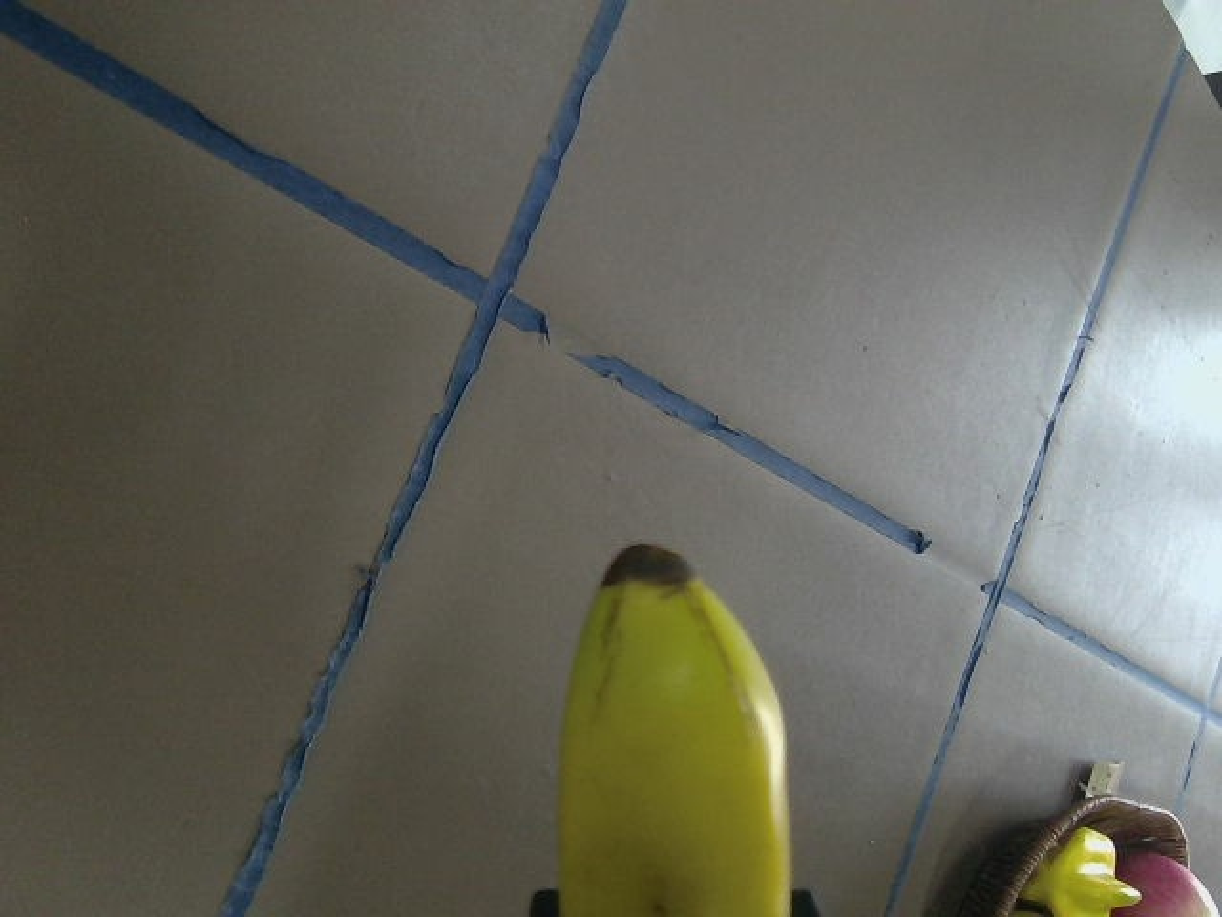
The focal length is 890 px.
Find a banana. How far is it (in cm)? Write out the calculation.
Location: (673, 744)
Edges: (564, 730), (783, 730)
Span in the image = 783 - 564 = 219 px
Physical span: about 3.9 cm
Distance from the camera = focal length * physical span / span in the image = 890 * 3.9 / 219 = 15.8 cm
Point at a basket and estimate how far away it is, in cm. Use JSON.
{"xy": [1135, 826], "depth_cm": 65.7}
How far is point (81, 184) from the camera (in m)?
0.25
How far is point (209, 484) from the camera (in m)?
0.28
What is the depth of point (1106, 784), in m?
0.68
